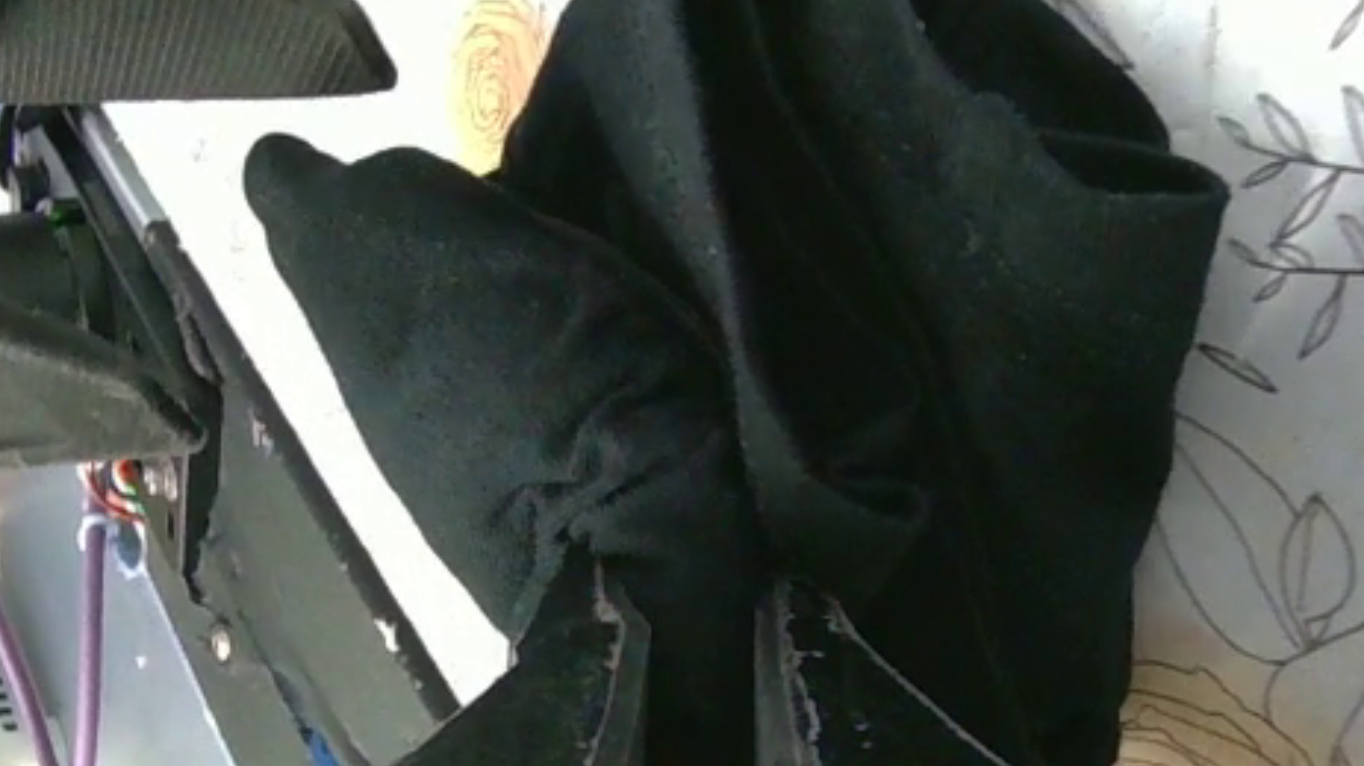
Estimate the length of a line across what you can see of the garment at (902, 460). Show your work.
Real size ~ 9.3 cm
Edge pixels: (553, 46), (1115, 712)
Size in pixels = sqrt((1115 - 553)**2 + (712 - 46)**2) = 871 px
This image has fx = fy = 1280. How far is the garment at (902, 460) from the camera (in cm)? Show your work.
Depth = focal length * real size / size in pixels = 1280 * 9.3 / 871 = 13.7 cm
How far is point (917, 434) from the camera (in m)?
0.124
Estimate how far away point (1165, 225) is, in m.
0.105
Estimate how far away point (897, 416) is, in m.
0.124
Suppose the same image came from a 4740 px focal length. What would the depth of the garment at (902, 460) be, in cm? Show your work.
Depth = focal length * real size / size in pixels = 4740 * 9.3 / 871 = 50.6 cm
